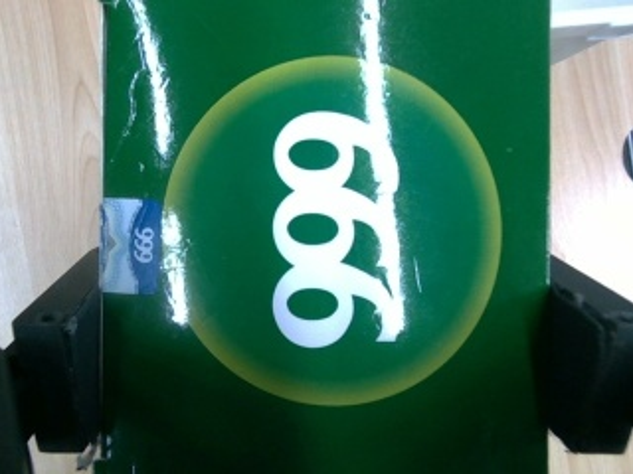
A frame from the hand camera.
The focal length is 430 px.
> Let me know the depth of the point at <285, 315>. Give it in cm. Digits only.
7.4
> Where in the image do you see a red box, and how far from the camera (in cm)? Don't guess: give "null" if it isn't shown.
null
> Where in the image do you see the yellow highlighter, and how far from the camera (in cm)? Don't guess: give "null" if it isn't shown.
null
